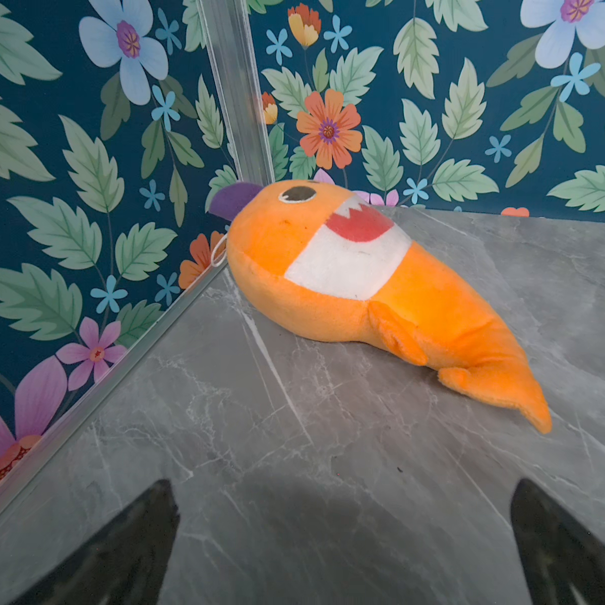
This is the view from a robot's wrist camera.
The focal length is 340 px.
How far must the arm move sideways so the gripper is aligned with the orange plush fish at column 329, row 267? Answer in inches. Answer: left by 0.4 inches
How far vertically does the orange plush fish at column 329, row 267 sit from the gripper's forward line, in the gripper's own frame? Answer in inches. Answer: up by 0.6 inches
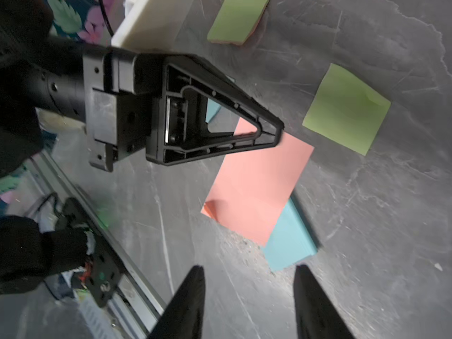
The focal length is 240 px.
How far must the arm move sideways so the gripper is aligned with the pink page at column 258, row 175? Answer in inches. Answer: right by 0.4 inches
